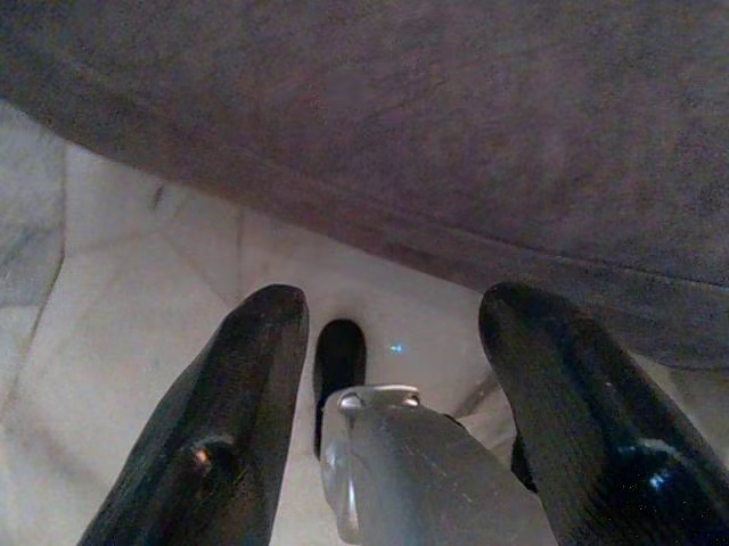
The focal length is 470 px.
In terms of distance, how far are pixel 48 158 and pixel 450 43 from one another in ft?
2.186

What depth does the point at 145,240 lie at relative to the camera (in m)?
0.652

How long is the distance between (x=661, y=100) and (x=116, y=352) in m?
0.684

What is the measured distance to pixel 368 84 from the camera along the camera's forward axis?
217mm

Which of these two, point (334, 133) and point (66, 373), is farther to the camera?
point (66, 373)

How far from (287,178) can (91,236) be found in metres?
0.528

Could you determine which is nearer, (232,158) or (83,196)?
(232,158)

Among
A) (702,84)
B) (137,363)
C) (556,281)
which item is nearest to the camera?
(702,84)

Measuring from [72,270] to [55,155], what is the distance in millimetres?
168

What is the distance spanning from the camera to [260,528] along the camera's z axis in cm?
6.8

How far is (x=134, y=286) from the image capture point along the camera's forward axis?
0.649 meters

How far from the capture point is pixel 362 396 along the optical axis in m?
0.381

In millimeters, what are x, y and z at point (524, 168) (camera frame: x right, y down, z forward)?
(78, -50, 225)

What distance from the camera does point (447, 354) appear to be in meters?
0.670

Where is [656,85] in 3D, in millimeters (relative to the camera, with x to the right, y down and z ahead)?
(134, -85, 210)

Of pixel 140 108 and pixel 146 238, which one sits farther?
pixel 146 238

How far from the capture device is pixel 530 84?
212mm

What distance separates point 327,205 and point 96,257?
1.735 ft

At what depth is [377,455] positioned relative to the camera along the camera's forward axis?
273 millimetres

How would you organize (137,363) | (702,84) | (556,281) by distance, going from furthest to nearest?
(137,363) > (556,281) > (702,84)

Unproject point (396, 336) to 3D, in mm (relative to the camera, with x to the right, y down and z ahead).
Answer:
(45, 95, 664)

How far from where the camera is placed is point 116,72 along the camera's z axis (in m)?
0.230

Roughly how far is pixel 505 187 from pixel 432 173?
3.7 centimetres
